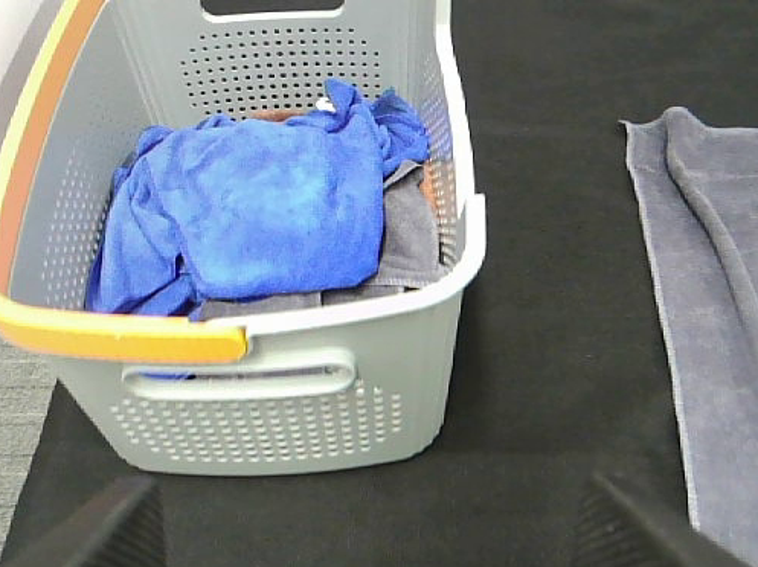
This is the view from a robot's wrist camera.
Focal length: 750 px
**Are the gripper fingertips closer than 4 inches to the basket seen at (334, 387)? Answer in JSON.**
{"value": false}

